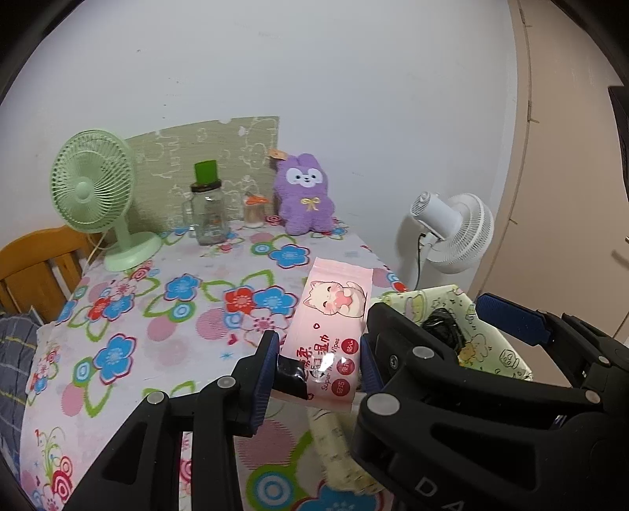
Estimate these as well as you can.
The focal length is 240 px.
The estimated depth of the point at [181, 375] from the camera is 24.7 centimetres.
The vector from the point at [325, 349] to the point at [280, 449] has a length of 16.1 centimetres.
In the comparison between the point at [119, 357] and the point at [325, 349], the closer to the camera is the point at [325, 349].
The scene depth at the point at [280, 449] is 19.0 centimetres.
The scene depth at the point at [273, 320] is 33.9 centimetres.
Along the camera's viewing axis, the point at [343, 360] is 10.9 centimetres out.
